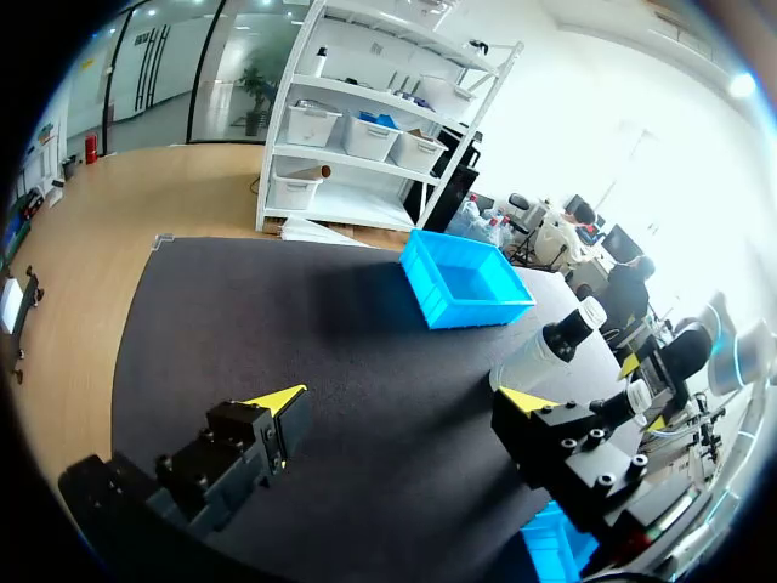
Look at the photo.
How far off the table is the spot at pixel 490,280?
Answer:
Approximately 1.9 centimeters.
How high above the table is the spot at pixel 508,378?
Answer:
Approximately 3.7 centimeters.
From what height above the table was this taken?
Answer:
Approximately 28.1 centimeters.
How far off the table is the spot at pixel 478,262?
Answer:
Approximately 3.0 centimeters.
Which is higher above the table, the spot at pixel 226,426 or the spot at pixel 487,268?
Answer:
The spot at pixel 226,426.
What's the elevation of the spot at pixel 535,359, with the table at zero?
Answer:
Approximately 9.3 centimeters.
